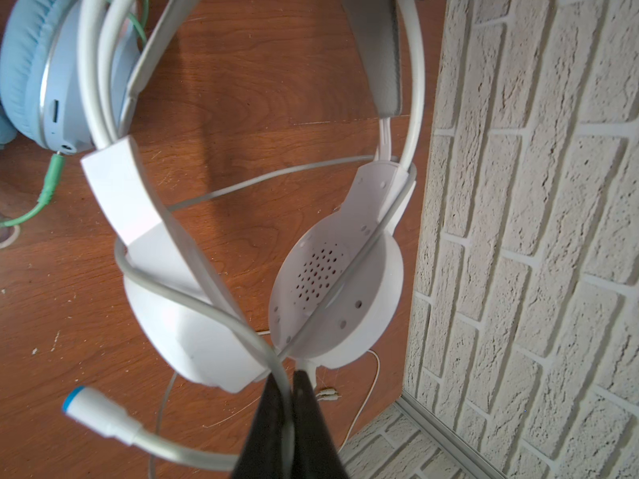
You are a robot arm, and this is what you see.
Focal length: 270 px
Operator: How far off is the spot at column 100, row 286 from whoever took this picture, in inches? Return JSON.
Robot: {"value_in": 8.8}
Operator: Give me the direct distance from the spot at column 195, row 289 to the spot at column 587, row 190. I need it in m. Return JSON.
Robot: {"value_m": 0.483}
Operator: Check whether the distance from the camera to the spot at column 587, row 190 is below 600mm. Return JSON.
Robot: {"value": true}
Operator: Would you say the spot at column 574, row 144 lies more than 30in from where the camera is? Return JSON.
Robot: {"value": false}
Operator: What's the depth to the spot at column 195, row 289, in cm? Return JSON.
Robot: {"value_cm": 10.4}
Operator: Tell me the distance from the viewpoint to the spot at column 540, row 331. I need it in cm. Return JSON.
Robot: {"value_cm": 46.9}
